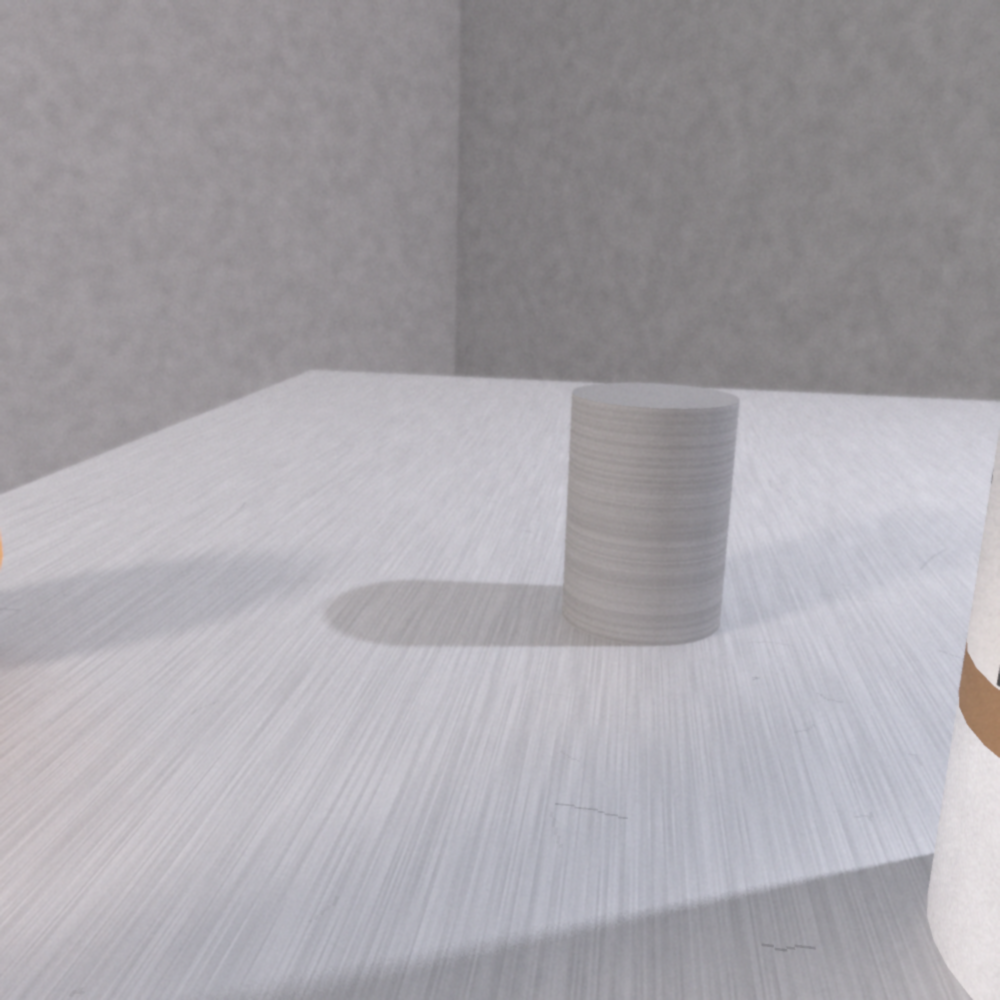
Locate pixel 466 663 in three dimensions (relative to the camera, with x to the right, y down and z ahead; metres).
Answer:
(-0.009, 0.045, 0.276)

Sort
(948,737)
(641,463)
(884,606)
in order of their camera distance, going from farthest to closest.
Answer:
(884,606) > (641,463) > (948,737)

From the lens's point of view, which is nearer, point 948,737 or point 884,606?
point 948,737

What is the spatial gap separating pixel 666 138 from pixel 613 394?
3.343 m

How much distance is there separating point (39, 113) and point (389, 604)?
337.1 cm

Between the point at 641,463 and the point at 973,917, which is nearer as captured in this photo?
the point at 973,917

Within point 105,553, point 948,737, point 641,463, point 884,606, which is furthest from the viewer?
point 105,553

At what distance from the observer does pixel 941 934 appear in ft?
0.550

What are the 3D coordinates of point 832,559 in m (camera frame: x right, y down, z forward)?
(0.123, 0.022, 0.375)

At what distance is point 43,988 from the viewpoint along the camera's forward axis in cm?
15.5

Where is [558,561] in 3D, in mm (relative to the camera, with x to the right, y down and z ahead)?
(21, 22, 364)

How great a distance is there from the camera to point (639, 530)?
28.3cm

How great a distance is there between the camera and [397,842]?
0.194 metres

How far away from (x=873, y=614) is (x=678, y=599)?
75mm

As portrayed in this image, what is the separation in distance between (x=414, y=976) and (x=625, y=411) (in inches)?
6.32

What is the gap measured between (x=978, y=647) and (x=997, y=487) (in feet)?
0.083

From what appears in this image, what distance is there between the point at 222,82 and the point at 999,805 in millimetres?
3792

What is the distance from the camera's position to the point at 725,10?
10.297 ft

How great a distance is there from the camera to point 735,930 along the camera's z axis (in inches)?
6.77

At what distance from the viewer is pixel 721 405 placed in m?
0.281

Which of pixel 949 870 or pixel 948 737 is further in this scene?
pixel 948 737

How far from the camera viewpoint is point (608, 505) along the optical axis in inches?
11.21

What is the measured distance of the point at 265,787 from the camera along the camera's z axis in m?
0.212
